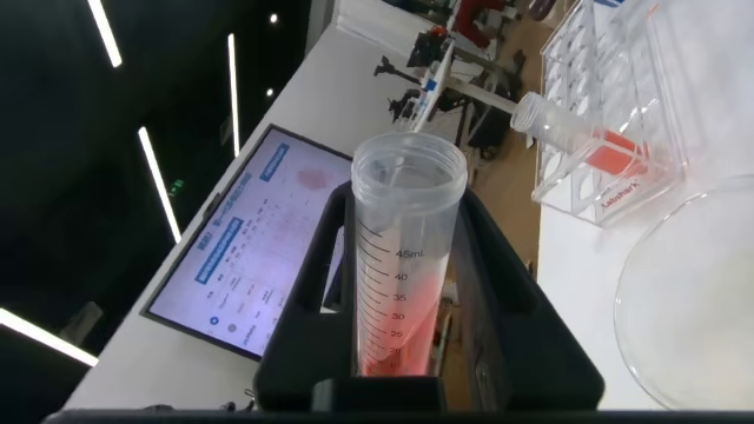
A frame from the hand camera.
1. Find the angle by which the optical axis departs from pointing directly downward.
Approx. 86 degrees.
